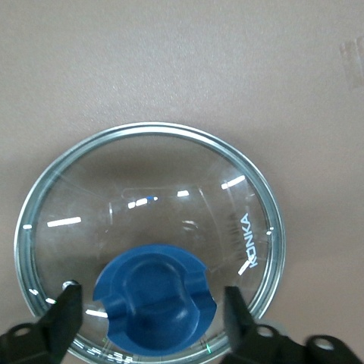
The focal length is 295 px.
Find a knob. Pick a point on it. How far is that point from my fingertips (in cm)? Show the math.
Where the fingertips would meet: pixel (153, 296), depth ≈ 16.4 cm
Knob: pixel (154, 291), depth ≈ 15.1 cm
Ahead = object depth − fingertip depth = 15.1 − 16.4 = -1.3 cm
Right of the fingertips ≈ 0.2 cm
Down from the fingertips ≈ -0.8 cm
Straight-line distance = √(ahead² + right² + down²) = √((-1.3)² + 0.2² + (-0.8)²) = 1.5 cm
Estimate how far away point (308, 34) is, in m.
0.176
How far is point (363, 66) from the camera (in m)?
0.182
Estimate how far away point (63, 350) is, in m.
0.129
